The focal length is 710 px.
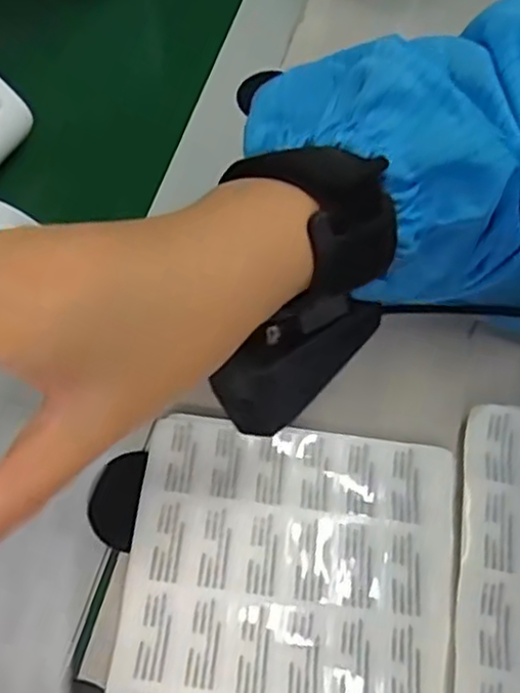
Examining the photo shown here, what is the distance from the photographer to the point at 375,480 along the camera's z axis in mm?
294

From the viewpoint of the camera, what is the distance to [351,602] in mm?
274

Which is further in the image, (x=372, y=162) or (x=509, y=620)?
(x=509, y=620)

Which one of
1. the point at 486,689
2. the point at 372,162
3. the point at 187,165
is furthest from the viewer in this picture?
the point at 187,165

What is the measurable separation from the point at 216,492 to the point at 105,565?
0.049 meters

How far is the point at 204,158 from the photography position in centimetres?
51.1

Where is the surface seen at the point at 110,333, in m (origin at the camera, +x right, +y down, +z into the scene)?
(-0.036, -0.003, 0.168)

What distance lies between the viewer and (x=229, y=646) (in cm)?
26.8

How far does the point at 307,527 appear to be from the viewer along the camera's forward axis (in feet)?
0.930

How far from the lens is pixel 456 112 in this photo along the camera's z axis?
0.722 ft

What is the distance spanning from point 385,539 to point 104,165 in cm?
68.1

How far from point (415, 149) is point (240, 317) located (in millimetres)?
80

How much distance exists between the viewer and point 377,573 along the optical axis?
278mm

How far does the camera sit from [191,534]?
0.919 feet

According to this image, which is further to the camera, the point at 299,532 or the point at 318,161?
the point at 299,532

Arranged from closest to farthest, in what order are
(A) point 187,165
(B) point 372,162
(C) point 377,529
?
(B) point 372,162 → (C) point 377,529 → (A) point 187,165

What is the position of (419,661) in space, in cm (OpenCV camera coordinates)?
(5.6, 11.1, 26.8)

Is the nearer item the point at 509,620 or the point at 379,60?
the point at 379,60

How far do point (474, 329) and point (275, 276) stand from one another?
15.3cm

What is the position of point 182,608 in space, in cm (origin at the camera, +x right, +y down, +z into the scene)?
(-2.9, 9.5, 27.1)

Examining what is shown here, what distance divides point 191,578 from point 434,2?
1.235 ft

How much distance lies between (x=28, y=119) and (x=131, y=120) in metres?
0.477

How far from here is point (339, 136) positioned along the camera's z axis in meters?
0.226
